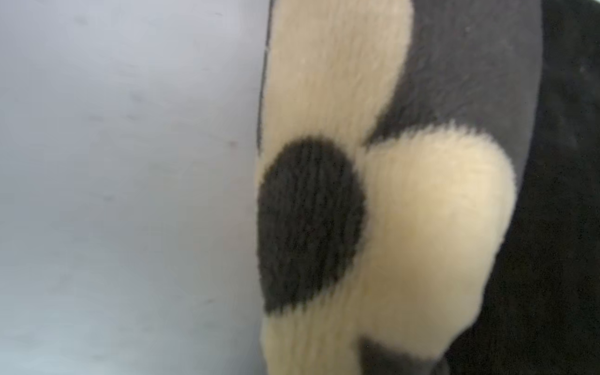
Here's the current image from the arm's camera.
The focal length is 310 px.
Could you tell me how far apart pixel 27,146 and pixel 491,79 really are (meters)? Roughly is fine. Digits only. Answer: 0.13
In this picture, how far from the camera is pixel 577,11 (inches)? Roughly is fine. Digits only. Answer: 7
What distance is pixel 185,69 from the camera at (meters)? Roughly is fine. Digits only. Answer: 0.12
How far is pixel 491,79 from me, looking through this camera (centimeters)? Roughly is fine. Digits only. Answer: 6
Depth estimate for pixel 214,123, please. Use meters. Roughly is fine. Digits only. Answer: 0.12
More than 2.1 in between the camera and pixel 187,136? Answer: yes
